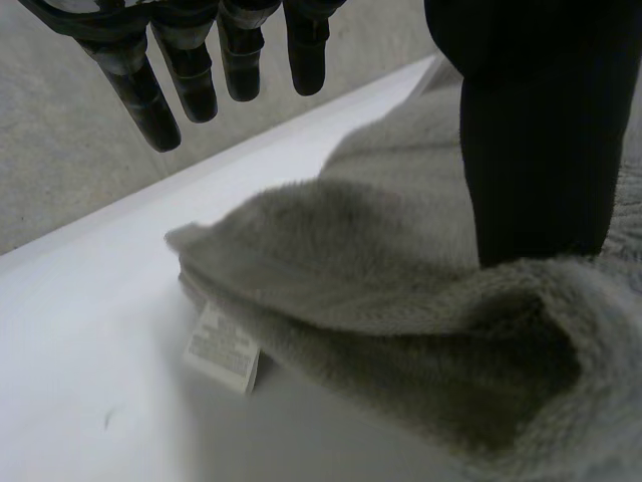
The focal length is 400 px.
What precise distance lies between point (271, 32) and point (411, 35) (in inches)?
13.35

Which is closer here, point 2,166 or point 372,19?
point 2,166

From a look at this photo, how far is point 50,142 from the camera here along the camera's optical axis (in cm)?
53.8

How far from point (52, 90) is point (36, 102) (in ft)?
0.086

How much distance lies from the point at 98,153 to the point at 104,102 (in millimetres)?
72

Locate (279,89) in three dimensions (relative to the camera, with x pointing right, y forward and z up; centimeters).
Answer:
(-7.7, 70.7, 27.8)

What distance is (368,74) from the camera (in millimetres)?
805

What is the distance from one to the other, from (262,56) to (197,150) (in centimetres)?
19.8

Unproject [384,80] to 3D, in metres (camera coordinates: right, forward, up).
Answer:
(0.126, 0.788, 0.328)

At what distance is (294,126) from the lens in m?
0.686

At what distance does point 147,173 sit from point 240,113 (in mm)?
184

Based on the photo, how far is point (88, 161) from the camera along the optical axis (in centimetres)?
56.8

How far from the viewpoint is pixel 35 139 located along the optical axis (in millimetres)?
529

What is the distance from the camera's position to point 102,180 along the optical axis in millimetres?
582

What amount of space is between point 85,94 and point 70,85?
20 millimetres

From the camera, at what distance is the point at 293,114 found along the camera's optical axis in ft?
2.390

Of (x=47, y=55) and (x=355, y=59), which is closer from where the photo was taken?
(x=47, y=55)

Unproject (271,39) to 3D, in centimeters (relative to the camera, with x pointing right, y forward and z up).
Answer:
(-8.8, 67.9, 35.5)

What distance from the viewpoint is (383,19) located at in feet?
2.617

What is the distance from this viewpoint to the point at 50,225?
1.825ft
